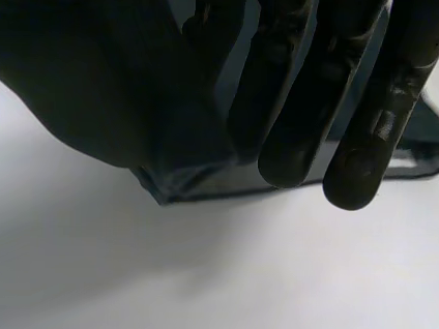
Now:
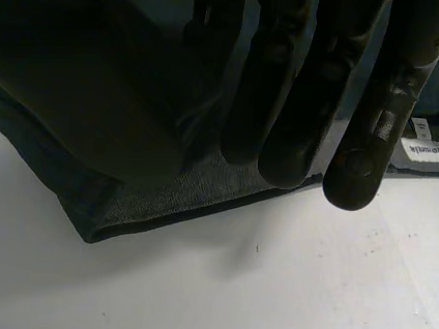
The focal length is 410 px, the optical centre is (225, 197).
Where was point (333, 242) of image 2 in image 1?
[210, 304]
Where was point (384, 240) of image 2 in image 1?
[274, 293]
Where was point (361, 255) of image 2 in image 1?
[243, 313]
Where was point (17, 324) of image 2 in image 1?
out of view
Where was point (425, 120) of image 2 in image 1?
hidden
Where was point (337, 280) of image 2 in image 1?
out of view
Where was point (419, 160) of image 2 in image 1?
hidden
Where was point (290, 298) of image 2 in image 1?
out of view
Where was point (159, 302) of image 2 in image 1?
out of view
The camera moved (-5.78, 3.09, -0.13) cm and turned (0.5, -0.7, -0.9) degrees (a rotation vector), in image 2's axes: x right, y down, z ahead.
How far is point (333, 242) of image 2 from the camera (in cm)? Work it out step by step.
Same point in image 1: (210, 304)
Lens distortion: small
Corrected for the turn = (210, 304) rotated by (-0.5, 0.7, 0.9) degrees = (213, 308)
Disparity in x = 213 - 333 = -120 px
Pixels from centre = 213 - 225 = -12 px
Depth = (focal length * move right - pixels from centre * move ahead) / disparity = (410 * (-5.78) - (-12) * (-0.13)) / (-120) = (-2369.8 - 1.56) / (-120) = -2371.36 / (-120) = 19.8 cm
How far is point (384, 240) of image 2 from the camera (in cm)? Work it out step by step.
Same point in image 1: (274, 293)
Lens distortion: small
Corrected for the turn = (274, 293) rotated by (-0.5, 0.7, 0.9) degrees = (278, 298)
Disparity in x = 278 - 384 = -106 px
Pixels from centre = 278 - 225 = 53 px
Depth = (focal length * move right - pixels from centre * move ahead) / disparity = (410 * (-5.78) - 53 * (-0.13)) / (-106) = (-2369.8 - (-6.89)) / (-106) = -2362.91 / (-106) = 22.3 cm
